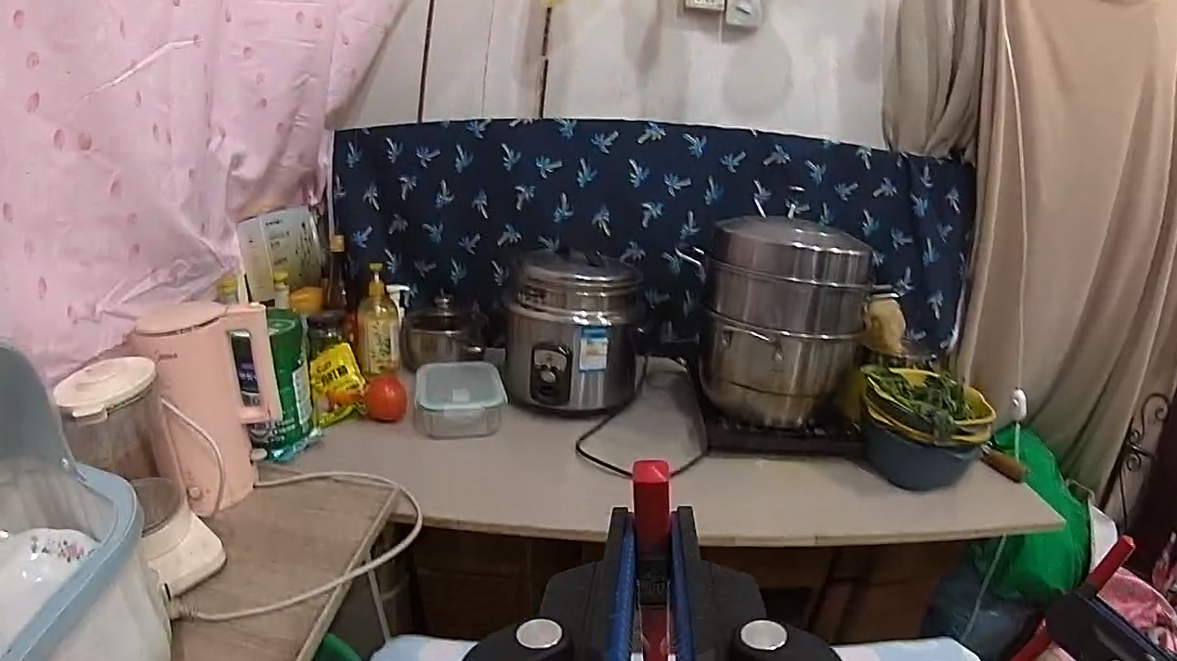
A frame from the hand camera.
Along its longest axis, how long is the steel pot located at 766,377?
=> approximately 24.6 cm
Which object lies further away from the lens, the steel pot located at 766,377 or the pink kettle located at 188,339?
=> the steel pot
